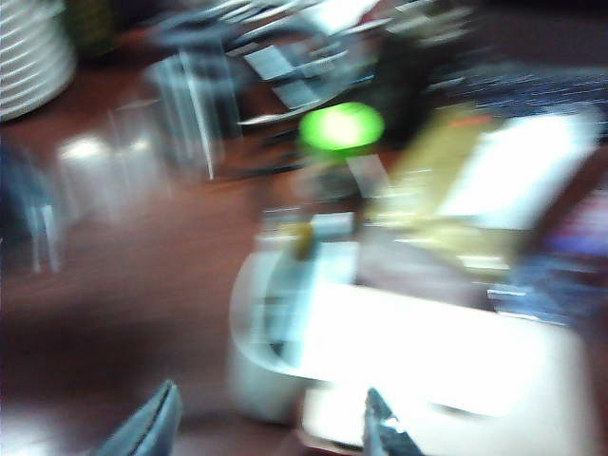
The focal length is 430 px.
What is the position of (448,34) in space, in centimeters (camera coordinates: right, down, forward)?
(12.8, -17.6, 39.9)

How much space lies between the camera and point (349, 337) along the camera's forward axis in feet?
0.832

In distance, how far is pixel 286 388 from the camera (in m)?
0.240

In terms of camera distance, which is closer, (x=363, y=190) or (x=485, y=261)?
(x=485, y=261)

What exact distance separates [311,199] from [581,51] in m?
0.394

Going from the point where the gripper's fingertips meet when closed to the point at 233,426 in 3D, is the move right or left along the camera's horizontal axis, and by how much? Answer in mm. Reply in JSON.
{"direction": "left", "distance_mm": 43}

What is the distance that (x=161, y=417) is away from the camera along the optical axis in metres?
0.085

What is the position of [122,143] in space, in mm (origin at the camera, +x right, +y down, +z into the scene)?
(-186, -82, 431)

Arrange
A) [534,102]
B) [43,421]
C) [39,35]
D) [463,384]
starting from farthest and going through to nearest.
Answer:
[534,102], [39,35], [43,421], [463,384]

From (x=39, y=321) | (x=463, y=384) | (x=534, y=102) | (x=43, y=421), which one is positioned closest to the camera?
(x=463, y=384)

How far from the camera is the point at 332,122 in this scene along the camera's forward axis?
1.261 ft

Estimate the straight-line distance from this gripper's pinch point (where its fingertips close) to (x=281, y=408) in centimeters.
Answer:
19.3

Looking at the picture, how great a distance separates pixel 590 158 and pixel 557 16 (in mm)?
181

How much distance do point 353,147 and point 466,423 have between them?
0.230 metres

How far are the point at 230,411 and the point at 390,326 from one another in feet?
0.432

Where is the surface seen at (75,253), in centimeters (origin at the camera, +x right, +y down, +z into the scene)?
(-18.9, 2.2, 35.2)

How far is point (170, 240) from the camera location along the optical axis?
0.376 metres

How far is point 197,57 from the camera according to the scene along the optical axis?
46.0 cm

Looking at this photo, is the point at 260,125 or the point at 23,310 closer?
the point at 23,310

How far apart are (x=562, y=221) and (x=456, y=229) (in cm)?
21.1

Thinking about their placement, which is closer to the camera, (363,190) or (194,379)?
(194,379)

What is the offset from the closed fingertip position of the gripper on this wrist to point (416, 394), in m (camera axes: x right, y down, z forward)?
(0.068, 0.056, 0.144)

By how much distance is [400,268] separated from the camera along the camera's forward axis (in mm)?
335

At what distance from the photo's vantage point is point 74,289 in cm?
33.4

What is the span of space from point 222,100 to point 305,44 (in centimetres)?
16.6

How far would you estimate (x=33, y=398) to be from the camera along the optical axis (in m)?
0.285

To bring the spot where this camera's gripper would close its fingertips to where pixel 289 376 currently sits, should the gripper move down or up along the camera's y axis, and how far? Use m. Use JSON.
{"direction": "down", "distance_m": 0.042}
